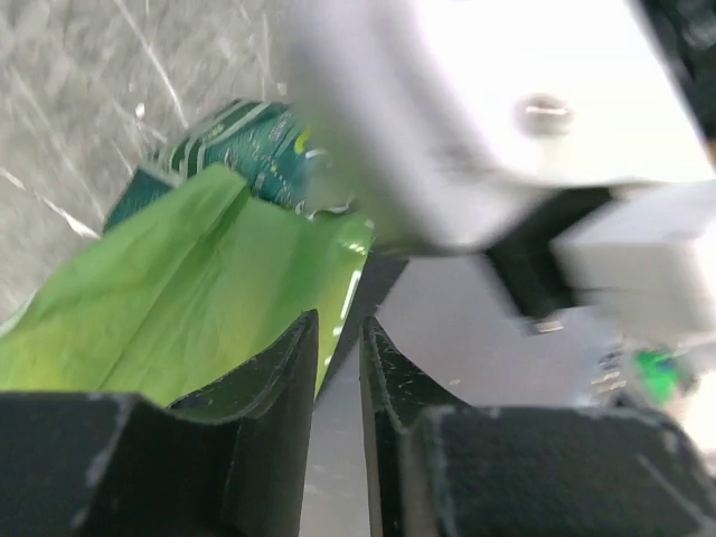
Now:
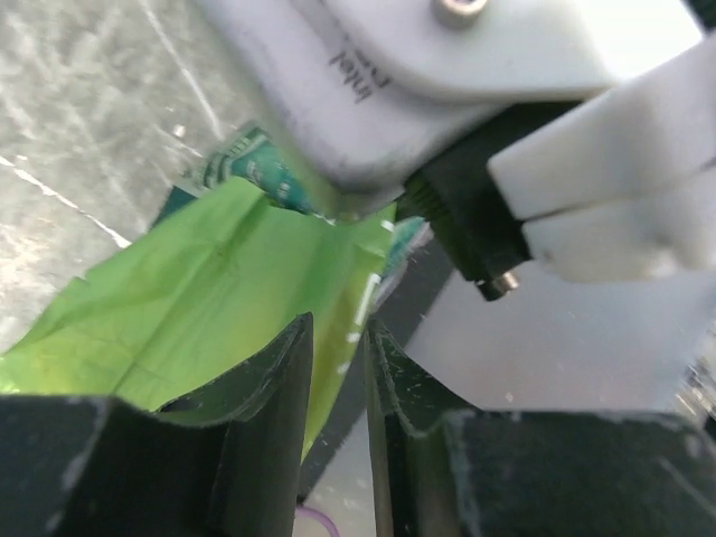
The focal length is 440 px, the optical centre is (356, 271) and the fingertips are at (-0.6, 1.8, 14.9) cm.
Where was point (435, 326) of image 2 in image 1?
[390, 315]
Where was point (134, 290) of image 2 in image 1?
[122, 278]
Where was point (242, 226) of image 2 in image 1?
[225, 216]
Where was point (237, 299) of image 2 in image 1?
[222, 288]
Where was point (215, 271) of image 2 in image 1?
[199, 260]
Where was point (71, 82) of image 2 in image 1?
[18, 47]
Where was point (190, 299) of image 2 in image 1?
[176, 288]
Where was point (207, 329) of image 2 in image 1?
[193, 318]
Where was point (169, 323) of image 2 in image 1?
[156, 313]
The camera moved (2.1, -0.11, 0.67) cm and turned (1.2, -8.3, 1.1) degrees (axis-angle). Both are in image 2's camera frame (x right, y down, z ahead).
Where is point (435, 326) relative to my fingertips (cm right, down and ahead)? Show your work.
Match in image 1: (390, 315)
Lens distortion: small
With the camera's turn undone = (390, 315) rotated by (-1.2, 8.3, -1.1) degrees = (456, 324)
Shift in x = 456 - 435 = 21 px
Pixels from centre = 456 - 356 = 100 px
Depth = (focal length * move right - pixels from centre * move ahead) / shift = (440 * 2.1 - 100 * 0.67) / 21 = (924 - 67) / 21 = 857 / 21 = 40.8 cm
Right of the camera = (x - centre x) * depth / focal length = (435 - 356) * 40.8 / 440 = 7.3 cm
Down from the camera = (y - centre y) * depth / focal length = (326 - 271) * 40.8 / 440 = 5.1 cm
From the fingertips = (right, down, depth) - fingertips = (7.3, 5.1, 40.8) - (-0.6, 1.8, 14.9) = (7.9, 3.3, 25.9) cm
Is that point where the fingertips would close? no
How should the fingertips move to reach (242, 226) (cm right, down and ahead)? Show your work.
Match in image 1: (225, 216)
Lens distortion: small
With the camera's turn undone = (225, 216) rotated by (-1.2, 8.3, -1.1) degrees = (291, 229)
Shift in x = 291 - 242 = 49 px
Pixels from centre = 291 - 356 = -65 px
Depth = (focal length * move right - pixels from centre * move ahead) / shift = (440 * 2.1 - (-65) * 0.67) / 49 = (924 - (-43.55)) / 49 = 967.55 / 49 = 19.7 cm
Right of the camera = (x - centre x) * depth / focal length = (242 - 356) * 19.7 / 440 = -5.1 cm
Down from the camera = (y - centre y) * depth / focal length = (226 - 271) * 19.7 / 440 = -2.0 cm
From the fingertips = (right, down, depth) - fingertips = (-5.1, -2.0, 19.7) - (-0.6, 1.8, 14.9) = (-4.5, -3.8, 4.8) cm
Is that point where the fingertips would close? no
